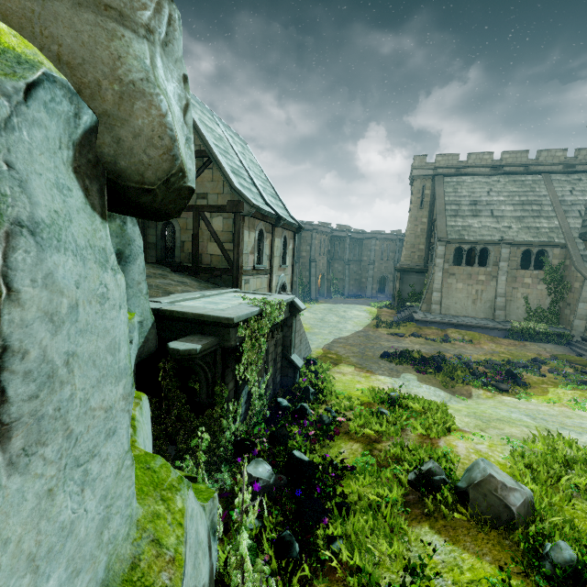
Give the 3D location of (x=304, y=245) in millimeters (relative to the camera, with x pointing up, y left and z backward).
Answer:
(6557, -1436, -39969)

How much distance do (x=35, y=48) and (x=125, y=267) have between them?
5122mm

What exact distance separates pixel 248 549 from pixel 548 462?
6.26 m

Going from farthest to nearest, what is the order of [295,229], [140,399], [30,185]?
[295,229]
[140,399]
[30,185]

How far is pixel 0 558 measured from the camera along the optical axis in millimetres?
1666

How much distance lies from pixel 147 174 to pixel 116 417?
2.40 metres

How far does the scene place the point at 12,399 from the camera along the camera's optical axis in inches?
68.9

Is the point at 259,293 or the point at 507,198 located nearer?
the point at 259,293

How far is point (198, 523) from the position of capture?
146 inches

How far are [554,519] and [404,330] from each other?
64.5 feet

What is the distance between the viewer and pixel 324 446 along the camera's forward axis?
8.02 meters

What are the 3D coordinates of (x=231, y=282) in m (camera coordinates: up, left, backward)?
(0.48, 2.84, -13.45)

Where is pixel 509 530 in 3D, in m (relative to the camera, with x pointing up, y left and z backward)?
(-3.61, -3.29, -4.47)

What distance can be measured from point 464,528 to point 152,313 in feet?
26.2

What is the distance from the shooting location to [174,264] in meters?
14.2

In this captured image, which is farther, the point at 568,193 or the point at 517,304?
the point at 568,193

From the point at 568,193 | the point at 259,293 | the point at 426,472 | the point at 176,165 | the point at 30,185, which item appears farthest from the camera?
the point at 568,193

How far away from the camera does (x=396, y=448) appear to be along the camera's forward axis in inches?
278

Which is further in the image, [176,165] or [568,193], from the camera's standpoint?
[568,193]

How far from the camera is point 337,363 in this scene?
15.4 m

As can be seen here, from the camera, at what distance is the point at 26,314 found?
5.83 ft

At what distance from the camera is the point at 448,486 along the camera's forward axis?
5.42 meters

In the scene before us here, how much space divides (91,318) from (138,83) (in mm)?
2262
